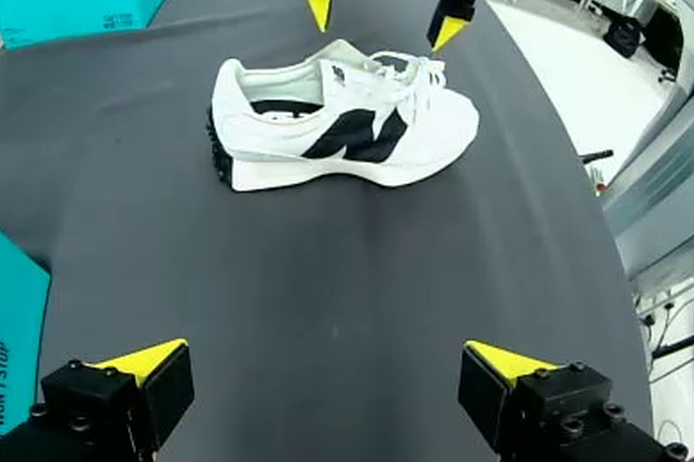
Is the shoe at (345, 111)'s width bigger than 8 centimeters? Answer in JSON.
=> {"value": true}
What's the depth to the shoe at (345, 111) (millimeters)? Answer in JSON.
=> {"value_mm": 316}
